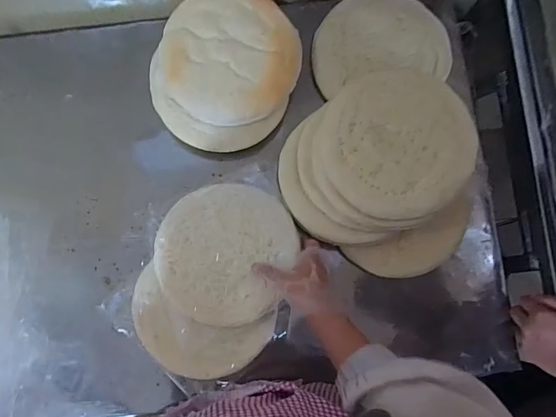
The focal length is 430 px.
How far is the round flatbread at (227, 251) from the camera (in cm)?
60.8
